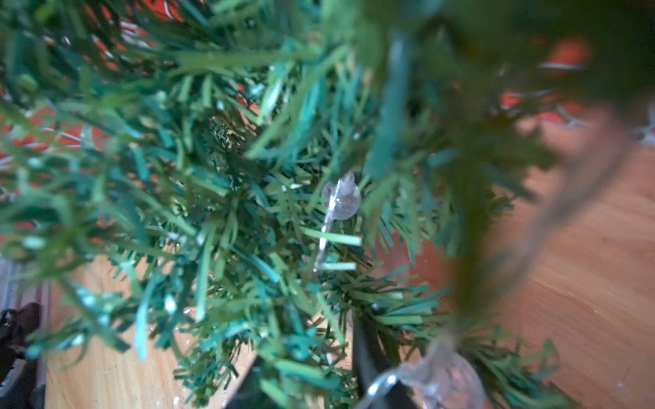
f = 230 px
<question>Estimate the camera's range to the spot at pixel column 382, row 386. Answer in a sentence.</question>
<answer>The spot at pixel column 382, row 386 lies at roughly 6.1cm from the camera.</answer>
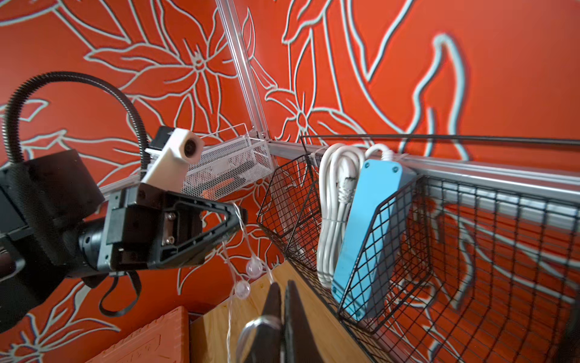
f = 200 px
<question>Estimate the camera's range to the spot at pixel column 260, row 14. Answer in a sentence.</question>
<answer>The spot at pixel column 260, row 14 lies at roughly 43.8cm from the camera.</answer>
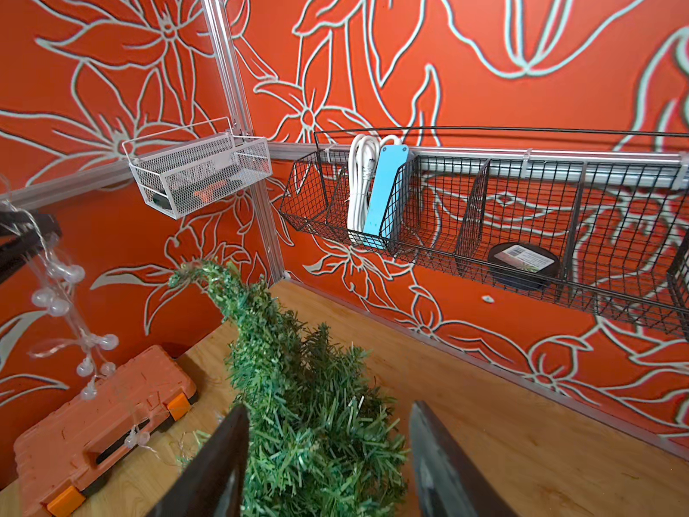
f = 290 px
<question>Estimate the camera's range to the spot at pixel column 639, row 457. Answer in a sentence.</question>
<answer>The spot at pixel column 639, row 457 lies at roughly 46.1cm from the camera.</answer>
